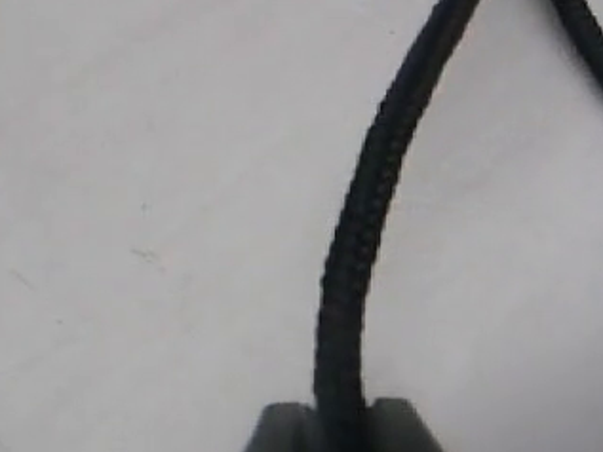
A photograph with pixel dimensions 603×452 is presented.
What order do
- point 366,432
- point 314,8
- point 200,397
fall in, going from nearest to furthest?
point 366,432
point 200,397
point 314,8

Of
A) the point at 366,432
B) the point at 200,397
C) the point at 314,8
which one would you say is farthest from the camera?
the point at 314,8

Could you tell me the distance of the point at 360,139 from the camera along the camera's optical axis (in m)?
0.217

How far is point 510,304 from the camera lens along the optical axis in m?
0.201

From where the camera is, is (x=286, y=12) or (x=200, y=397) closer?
(x=200, y=397)

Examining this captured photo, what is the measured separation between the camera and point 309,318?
0.677 ft

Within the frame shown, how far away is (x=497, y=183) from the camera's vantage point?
209 mm

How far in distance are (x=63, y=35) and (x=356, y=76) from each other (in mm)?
74

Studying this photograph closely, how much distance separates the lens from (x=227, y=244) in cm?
21.4

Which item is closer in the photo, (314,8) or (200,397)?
(200,397)

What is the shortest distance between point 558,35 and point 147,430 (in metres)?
0.129

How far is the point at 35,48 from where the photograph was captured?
23.6 cm

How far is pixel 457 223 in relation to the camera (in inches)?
8.17

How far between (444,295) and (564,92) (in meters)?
0.055

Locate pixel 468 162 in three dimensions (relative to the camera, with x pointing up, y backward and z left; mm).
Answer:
(14, -211, -38)

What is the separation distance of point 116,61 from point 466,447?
123 millimetres

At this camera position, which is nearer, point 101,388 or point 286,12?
point 101,388

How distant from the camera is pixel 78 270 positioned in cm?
21.8

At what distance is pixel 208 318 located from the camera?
0.210 meters

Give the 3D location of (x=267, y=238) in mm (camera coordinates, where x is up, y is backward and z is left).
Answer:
(-3, -213, 8)

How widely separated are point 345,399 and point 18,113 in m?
0.145

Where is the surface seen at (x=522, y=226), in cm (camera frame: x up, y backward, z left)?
(0.0, -20.5, -4.9)

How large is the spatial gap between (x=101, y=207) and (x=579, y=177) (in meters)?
0.109
